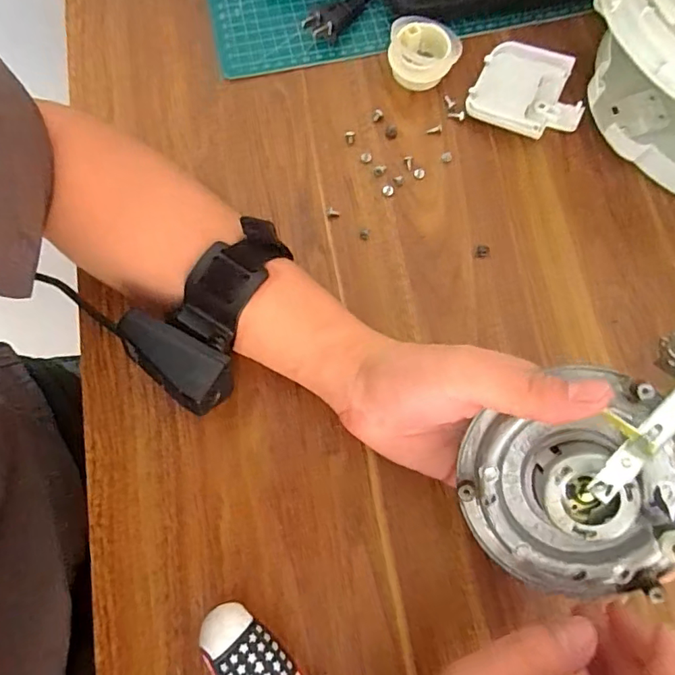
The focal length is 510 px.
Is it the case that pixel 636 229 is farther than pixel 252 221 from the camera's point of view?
Yes

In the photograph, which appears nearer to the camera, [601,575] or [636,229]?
[601,575]

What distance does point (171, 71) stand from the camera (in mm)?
394

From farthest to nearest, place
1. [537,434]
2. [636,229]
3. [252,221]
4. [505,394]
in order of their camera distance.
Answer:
[636,229]
[252,221]
[537,434]
[505,394]

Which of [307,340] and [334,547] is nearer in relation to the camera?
[307,340]

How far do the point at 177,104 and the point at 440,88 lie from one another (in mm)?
200

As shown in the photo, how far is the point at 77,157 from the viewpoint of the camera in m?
0.29

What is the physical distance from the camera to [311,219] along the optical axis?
0.36m

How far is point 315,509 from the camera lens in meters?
0.31

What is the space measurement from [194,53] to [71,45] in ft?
0.33

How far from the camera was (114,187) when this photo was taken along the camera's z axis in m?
0.29

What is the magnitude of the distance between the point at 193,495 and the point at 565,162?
0.35m

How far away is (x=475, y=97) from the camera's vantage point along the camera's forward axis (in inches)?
14.84

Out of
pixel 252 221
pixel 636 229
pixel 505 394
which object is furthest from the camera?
pixel 636 229

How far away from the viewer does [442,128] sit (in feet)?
1.24

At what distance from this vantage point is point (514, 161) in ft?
1.22

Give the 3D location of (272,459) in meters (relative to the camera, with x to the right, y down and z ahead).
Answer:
(-0.041, 0.076, 0.316)

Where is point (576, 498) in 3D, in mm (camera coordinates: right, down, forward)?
(110, 74, 233)

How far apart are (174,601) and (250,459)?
0.09 metres

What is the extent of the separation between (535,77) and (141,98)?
11.76 inches

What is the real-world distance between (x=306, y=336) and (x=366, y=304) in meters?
0.09

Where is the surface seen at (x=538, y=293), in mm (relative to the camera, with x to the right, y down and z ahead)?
(139, -30, 351)

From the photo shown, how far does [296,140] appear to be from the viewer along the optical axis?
37.5 centimetres
